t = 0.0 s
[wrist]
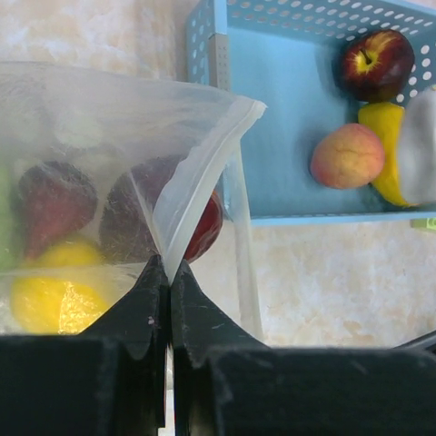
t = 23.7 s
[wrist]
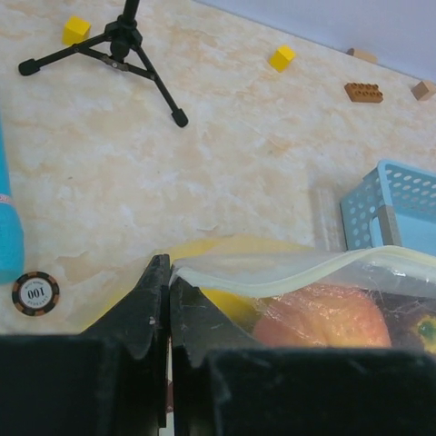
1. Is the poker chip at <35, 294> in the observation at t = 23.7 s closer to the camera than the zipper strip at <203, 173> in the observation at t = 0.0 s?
nope
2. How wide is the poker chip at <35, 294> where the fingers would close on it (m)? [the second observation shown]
0.040 meters
